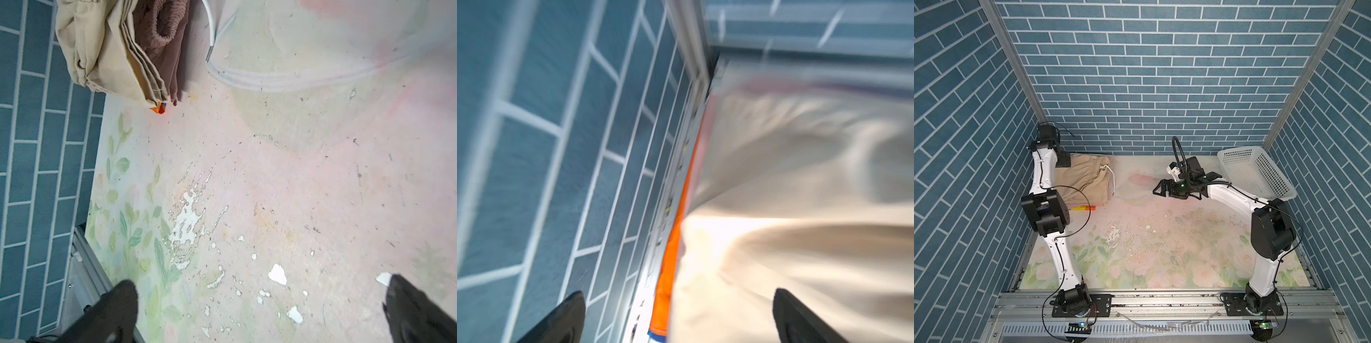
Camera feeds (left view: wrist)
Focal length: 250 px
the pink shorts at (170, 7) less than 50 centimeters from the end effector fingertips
Yes.
